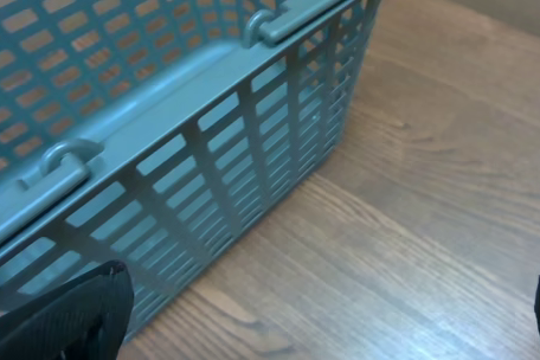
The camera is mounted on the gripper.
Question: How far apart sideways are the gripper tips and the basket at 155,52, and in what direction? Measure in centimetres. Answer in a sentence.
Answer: It comes to 20.2 cm left.

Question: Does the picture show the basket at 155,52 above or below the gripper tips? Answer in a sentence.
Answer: The basket at 155,52 appears above the gripper tips in the picture.

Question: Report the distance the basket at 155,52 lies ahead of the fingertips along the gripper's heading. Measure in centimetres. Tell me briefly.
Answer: Around 38.5 cm to go.

